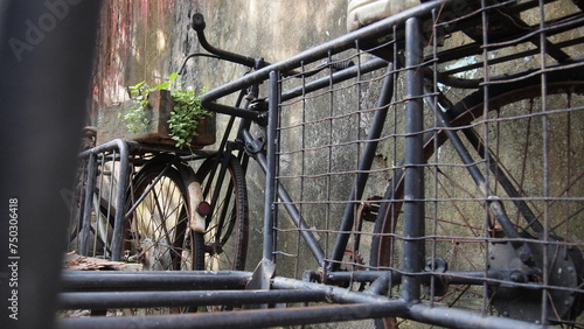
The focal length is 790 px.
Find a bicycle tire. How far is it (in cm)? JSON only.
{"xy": [224, 212], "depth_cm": 330.8}
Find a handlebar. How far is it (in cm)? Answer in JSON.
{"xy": [220, 51], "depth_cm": 307.3}
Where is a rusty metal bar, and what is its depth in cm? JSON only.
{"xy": [185, 298], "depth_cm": 193.0}
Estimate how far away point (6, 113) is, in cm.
132.9
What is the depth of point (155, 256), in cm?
345.7
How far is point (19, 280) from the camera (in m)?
1.33
